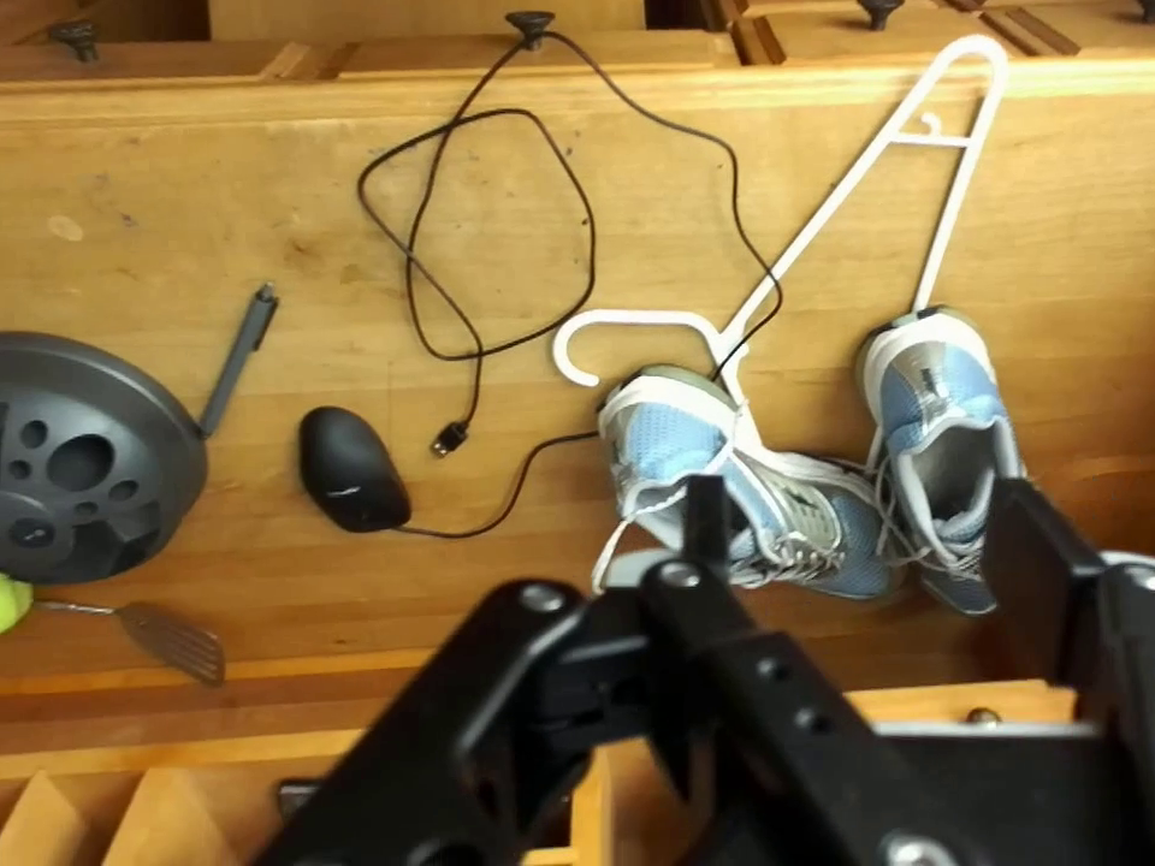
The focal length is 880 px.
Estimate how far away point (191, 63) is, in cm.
50.0
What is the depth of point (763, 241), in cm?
54.7
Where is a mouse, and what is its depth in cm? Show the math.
Pixel: (351, 469)
Edges: (317, 407), (375, 532)
Size in pixels = √((375 − 317)² + (532 − 407)²) = 138 px
True size ≈ 10.0 cm
Distance from the camera = focal length × true size / size in pixels = 880 × 10.0 / 138 = 63.8 cm
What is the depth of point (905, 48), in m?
0.539
